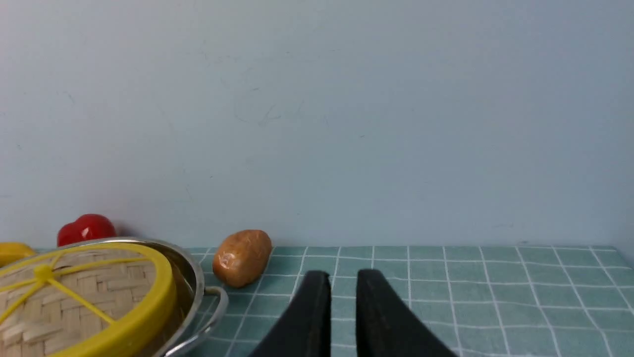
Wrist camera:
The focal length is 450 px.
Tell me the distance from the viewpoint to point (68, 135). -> 64.9cm.
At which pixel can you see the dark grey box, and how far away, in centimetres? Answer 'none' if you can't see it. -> none
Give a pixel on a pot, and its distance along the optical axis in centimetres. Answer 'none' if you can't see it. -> (195, 283), 48.5cm
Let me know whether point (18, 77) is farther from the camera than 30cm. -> Yep.
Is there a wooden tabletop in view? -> Nope.
